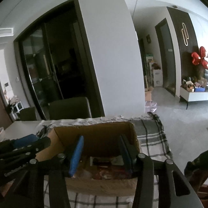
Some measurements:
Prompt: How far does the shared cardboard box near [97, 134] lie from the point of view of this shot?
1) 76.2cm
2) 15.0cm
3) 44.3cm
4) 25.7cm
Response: 4) 25.7cm

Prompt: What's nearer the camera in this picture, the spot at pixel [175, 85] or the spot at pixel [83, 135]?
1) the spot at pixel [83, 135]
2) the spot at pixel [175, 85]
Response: 1) the spot at pixel [83, 135]

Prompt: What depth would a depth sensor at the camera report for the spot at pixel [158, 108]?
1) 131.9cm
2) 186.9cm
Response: 2) 186.9cm

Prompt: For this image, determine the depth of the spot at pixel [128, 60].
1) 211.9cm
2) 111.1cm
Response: 2) 111.1cm

